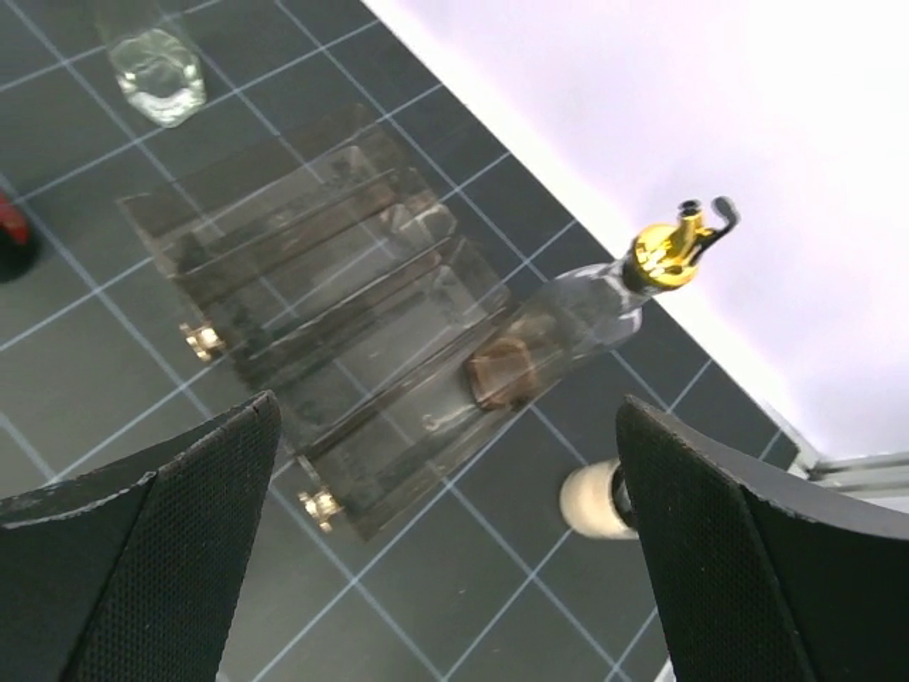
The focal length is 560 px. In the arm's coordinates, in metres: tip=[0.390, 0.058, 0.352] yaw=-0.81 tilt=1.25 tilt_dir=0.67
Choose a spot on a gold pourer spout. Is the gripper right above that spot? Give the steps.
Gold pourer spout: at (663, 255)
Where the gripper would land: (341, 504)
Error right in the picture ≈ 0.126 m
Error up in the picture ≈ 0.101 m
Picture right, in the arm's axes = (cos(yaw), sin(yaw)) = (cos(-0.81), sin(-0.81)) = (0.689, -0.724)
Picture up, in the arm's axes = (-sin(yaw), cos(yaw)) = (0.724, 0.689)
Move = error right * picture right + error up * picture up = 0.126 * (0.689, -0.724) + 0.101 * (0.724, 0.689) = (0.160, -0.022) m
New position = tip + move = (0.390, 0.058) + (0.160, -0.022) = (0.550, 0.036) m
Length of the move = sqrt(0.160^2 + (-0.022)^2) = 0.162 m
Lined up (within 0.02 m)? 0.162 >= 0.02, so no
